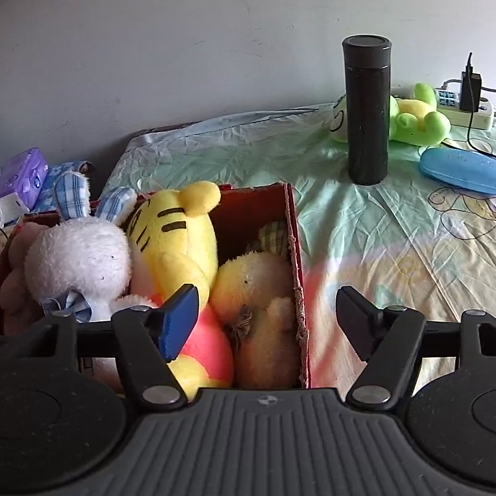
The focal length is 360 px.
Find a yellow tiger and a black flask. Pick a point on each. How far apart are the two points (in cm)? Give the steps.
Yellow tiger: at (172, 237), depth ≈ 23.3 cm
Black flask: at (367, 112), depth ≈ 42.7 cm
Difference across the image ≈ 23.0 cm
Depth difference = 42.7 - 23.3 = 19.4 cm
Straight-line distance = sqrt(difference across the image^2 + depth difference^2) = sqrt(23.0^2 + 19.4^2) = 30.1 cm
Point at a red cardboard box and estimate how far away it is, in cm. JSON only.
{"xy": [293, 227], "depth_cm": 27.5}
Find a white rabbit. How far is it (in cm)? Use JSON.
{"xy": [76, 261], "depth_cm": 19.5}
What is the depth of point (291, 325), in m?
0.22
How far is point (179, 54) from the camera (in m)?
0.62
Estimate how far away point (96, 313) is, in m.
0.20
